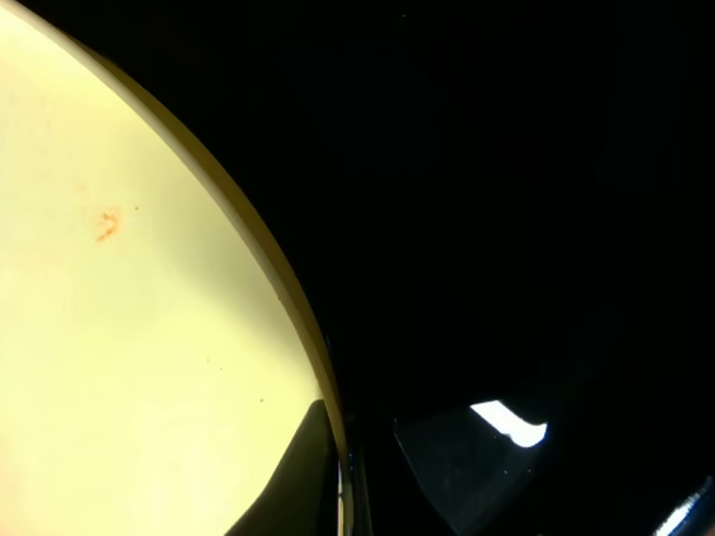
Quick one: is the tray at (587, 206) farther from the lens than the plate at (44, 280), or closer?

closer

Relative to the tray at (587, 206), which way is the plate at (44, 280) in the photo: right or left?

left

